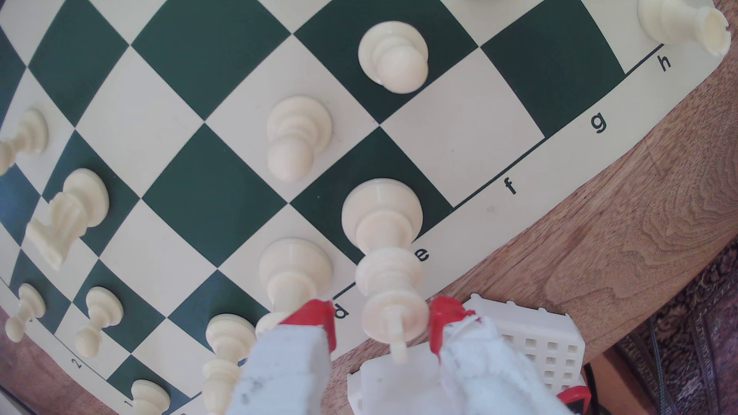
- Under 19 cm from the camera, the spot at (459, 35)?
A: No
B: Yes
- B
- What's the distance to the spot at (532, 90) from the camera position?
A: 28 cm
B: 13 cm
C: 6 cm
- B
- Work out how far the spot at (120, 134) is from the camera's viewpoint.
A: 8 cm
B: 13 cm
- B
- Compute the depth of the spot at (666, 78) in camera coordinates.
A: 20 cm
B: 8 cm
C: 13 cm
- C
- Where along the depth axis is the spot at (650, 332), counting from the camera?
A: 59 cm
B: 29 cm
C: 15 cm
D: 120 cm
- D
